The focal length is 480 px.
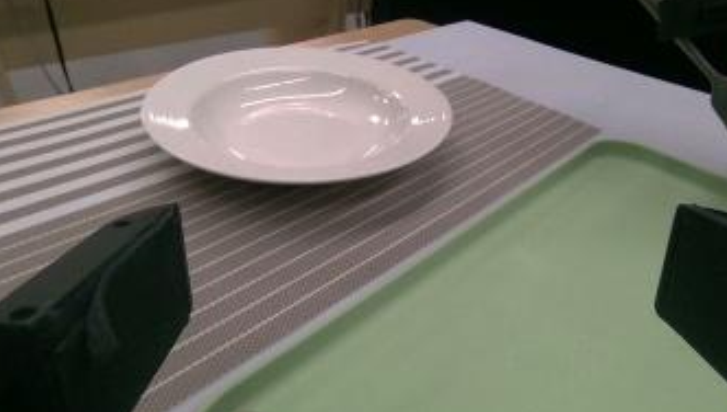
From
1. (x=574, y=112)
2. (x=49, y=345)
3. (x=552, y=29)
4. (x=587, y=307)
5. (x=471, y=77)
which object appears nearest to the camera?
(x=49, y=345)

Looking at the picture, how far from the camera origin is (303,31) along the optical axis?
208.6 centimetres

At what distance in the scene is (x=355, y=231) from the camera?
28.2cm

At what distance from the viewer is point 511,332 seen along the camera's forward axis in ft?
0.733

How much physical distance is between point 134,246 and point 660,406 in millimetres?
217

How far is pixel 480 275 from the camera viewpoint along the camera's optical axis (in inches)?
9.95

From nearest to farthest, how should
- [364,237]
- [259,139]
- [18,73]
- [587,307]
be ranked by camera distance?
[587,307], [364,237], [259,139], [18,73]

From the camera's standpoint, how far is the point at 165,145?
277mm

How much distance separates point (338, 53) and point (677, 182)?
29.0cm

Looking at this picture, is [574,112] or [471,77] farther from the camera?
[471,77]

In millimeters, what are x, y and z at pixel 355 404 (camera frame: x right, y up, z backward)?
(-3, -79, -189)

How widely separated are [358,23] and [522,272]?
1952mm

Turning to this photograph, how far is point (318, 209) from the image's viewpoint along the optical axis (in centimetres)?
29.6

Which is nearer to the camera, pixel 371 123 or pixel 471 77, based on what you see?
pixel 371 123

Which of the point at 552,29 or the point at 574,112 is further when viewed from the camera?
the point at 552,29

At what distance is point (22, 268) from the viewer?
0.240 meters

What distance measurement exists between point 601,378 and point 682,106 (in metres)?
0.385

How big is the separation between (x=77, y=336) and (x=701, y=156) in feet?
1.511

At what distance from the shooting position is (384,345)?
0.213 meters

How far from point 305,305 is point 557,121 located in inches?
11.99

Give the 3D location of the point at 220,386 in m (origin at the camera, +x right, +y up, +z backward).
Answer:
(-0.059, -0.074, -0.195)

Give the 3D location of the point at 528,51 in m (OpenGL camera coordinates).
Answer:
(0.203, 0.190, -0.581)

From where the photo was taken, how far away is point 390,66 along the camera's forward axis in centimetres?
40.7
